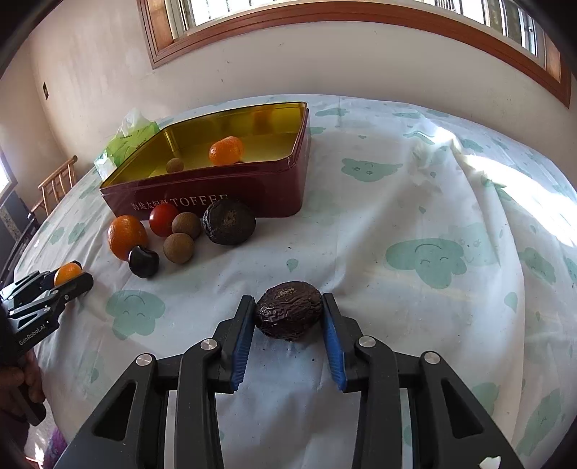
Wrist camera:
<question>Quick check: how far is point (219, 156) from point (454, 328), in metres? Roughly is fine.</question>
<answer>approx 0.27 m</answer>
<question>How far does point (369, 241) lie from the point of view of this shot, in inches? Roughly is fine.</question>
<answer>Maybe 6 in.</answer>
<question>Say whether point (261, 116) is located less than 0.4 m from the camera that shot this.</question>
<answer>Yes.</answer>
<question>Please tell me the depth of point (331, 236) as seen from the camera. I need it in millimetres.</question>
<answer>Point (331, 236) sits about 158 mm away.</answer>
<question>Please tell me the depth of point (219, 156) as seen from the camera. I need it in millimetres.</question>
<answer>227 mm or so.</answer>
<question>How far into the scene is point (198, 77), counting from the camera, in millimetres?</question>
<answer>It's 584 mm away.</answer>
